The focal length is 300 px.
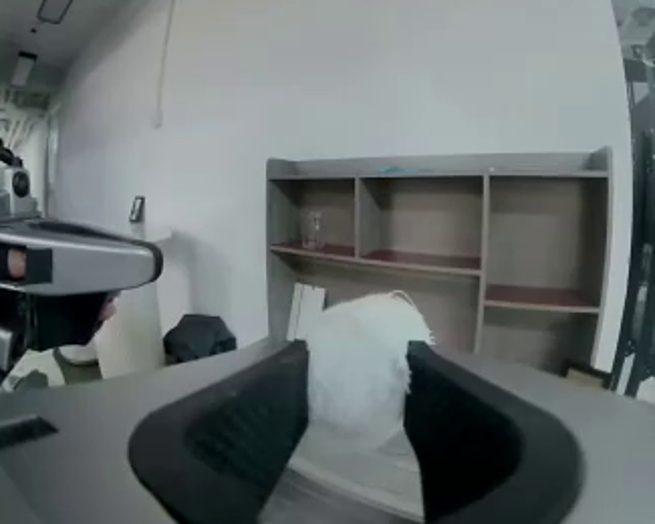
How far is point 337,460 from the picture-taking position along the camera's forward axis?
1.877 ft

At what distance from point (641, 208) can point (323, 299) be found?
1286 millimetres

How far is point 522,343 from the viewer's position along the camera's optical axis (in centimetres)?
70.7

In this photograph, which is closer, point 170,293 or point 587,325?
point 587,325

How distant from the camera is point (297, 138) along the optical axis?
96.6 centimetres

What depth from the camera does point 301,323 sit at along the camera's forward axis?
3.470 ft

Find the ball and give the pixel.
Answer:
[359,369]

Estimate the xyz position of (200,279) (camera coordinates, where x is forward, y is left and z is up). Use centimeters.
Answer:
(142.3, 59.5, -9.2)

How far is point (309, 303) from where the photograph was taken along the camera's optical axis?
3.426 feet

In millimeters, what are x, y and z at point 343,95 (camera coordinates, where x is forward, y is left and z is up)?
(841, -41, 507)

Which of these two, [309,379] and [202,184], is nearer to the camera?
[309,379]

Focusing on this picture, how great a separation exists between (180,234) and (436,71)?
135.0cm

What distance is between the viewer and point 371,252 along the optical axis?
2.735ft

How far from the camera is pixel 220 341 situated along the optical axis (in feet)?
4.334

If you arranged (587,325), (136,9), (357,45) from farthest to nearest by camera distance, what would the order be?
(136,9)
(357,45)
(587,325)

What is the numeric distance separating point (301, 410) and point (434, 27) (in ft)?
3.021

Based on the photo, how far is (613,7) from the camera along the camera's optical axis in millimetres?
1210

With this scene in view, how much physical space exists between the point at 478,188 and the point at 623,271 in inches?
16.42
